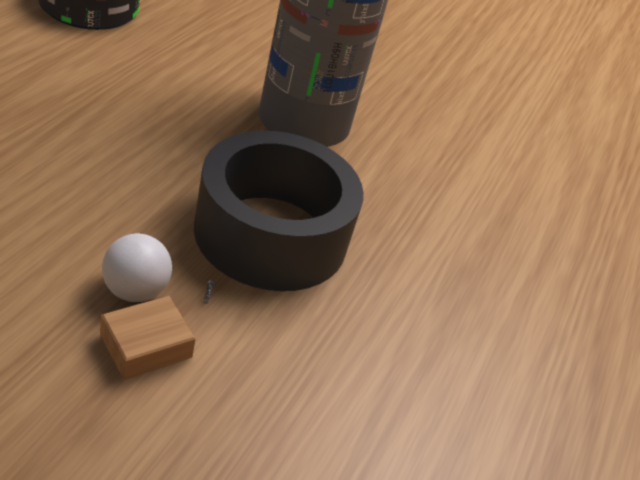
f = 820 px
Query: Order the surface at [333, 15] and the block @ [146, 337] by distance to the camera: which is closest?
Result: Weighing the surface at [333, 15] against the block @ [146, 337] for camera distance, the nearer is the block @ [146, 337].
Query: Distance from camera to the surface at [374, 209] minus distance to the ball @ [136, 267]: what is it?
Result: The depth of the surface at [374, 209] exceeds that of the ball @ [136, 267] by 13.9 cm.
Query: How far is the block @ [146, 337] located from the ball @ [136, 267]?
Result: The ball @ [136, 267] lies at a distance from the block @ [146, 337] of about 4.1 cm.
Query: Compare the depth of the surface at [369, 0] and the surface at [252, 71]; which is closer to the camera?
Result: Of the surface at [369, 0] and the surface at [252, 71], the lower depth value goes to the surface at [369, 0].
Query: i need the depth for the surface at [290, 11]
Result: Along the camera's viewing axis, the surface at [290, 11] is 57.9 cm out.
Query: From the camera, how far is the surface at [205, 180]?
Result: The surface at [205, 180] appears at a camera distance of 50.6 cm.
Query: Depth estimate for the surface at [42, 27], please.
Result: In this image, the depth of the surface at [42, 27] is roughly 68.2 cm.
Query: Next, the distance between the surface at [333, 15] and the surface at [205, 180].
Result: The surface at [333, 15] and the surface at [205, 180] are 15.3 cm apart.
